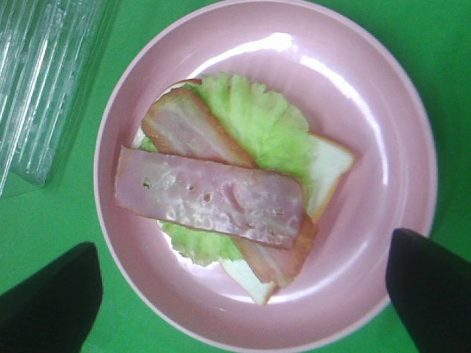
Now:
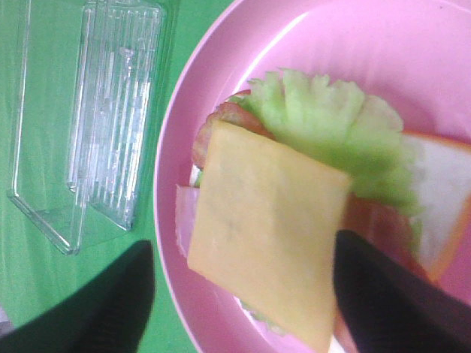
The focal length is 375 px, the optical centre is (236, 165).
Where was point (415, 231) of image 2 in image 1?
[307, 194]
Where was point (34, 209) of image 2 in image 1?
out of view
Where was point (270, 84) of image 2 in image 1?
[221, 81]
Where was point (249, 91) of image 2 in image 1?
[199, 81]
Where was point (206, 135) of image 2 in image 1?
[158, 110]
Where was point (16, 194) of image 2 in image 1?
out of view
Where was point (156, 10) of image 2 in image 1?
out of view
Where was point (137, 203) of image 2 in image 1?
[53, 161]
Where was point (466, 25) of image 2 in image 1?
[350, 71]
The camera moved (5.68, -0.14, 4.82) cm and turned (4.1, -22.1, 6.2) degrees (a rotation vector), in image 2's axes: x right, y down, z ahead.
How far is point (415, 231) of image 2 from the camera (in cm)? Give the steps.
Match in image 1: (307, 194)
Lens distortion: small
With the camera's turn undone = (307, 194) rotated by (-4.1, 22.1, -6.2) degrees = (484, 211)
Parallax in x = 484 − 415 = 69 px
Pixels from centre = 484 − 236 = 248 px
Depth = (focal length × move right − pixels from centre × move ahead) ÷ parallax = (375 × 5.68 − 248 × 4.82) ÷ 69 = (2130 − 1195.36) ÷ 69 = 934.64 ÷ 69 = 13.5 cm
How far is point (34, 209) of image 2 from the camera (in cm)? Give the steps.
Match in image 1: out of view, so can't triangulate
Depth ≈ 31.8 cm
